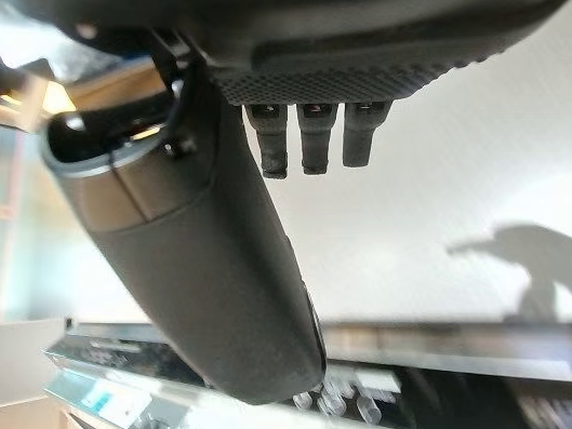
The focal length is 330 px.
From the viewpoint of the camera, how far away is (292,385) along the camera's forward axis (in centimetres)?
10.2

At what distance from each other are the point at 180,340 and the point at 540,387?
142mm

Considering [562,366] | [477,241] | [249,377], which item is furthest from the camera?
[477,241]

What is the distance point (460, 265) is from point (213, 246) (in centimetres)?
16.2

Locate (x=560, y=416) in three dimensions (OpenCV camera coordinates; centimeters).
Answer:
(10.1, 7.5, 11.4)

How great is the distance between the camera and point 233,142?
2.59 inches

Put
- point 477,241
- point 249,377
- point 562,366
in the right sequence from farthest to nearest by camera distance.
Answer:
point 477,241
point 562,366
point 249,377

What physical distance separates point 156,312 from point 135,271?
1.3cm

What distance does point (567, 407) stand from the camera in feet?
0.38

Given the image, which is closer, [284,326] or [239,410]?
[284,326]

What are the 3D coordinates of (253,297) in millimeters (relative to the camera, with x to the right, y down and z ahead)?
(-7, 18, 70)

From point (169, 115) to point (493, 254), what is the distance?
0.578 ft

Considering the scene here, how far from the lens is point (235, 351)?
0.252 feet

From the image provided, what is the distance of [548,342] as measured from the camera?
0.14 m

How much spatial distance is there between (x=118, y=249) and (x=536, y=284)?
0.18m

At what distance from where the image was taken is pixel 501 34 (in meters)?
0.06

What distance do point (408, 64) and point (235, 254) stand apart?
5.0 cm

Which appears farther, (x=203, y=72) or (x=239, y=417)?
(x=239, y=417)

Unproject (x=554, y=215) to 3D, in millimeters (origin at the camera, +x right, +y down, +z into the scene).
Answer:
(130, 1, 157)

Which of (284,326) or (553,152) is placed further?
(553,152)

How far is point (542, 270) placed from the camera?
15.5cm

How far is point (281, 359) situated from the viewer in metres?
0.08

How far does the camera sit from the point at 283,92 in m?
0.08
